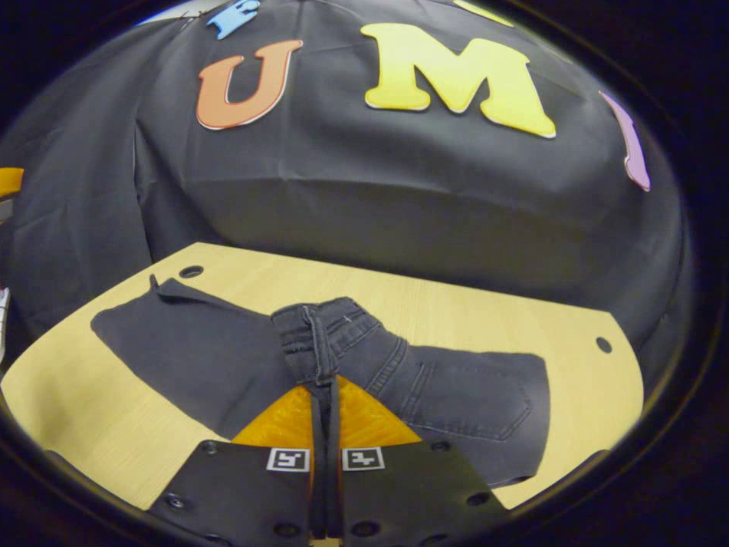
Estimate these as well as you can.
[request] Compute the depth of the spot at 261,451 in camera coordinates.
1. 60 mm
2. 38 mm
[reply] 1. 60 mm
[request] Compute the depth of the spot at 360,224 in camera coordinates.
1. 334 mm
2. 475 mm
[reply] 2. 475 mm
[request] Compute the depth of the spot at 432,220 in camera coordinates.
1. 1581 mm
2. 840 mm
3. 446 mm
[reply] 3. 446 mm
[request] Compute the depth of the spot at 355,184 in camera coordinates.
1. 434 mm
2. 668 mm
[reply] 1. 434 mm
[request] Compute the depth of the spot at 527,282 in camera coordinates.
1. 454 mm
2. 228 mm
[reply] 1. 454 mm
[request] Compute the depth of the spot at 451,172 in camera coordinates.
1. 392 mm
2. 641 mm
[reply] 1. 392 mm
